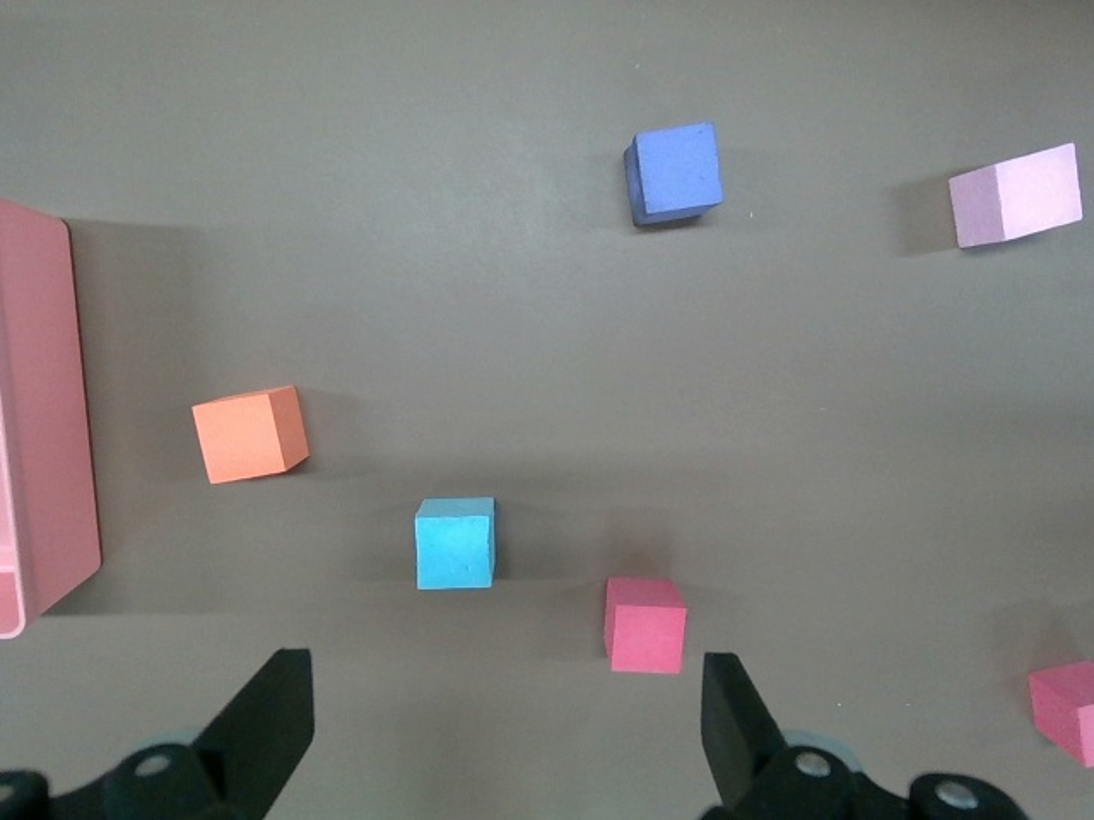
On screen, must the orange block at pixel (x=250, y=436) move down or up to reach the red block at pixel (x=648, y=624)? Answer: down
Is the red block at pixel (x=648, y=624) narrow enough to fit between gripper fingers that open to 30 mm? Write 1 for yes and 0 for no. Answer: 0
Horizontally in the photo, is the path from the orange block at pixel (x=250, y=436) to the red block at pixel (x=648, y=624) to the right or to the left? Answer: right
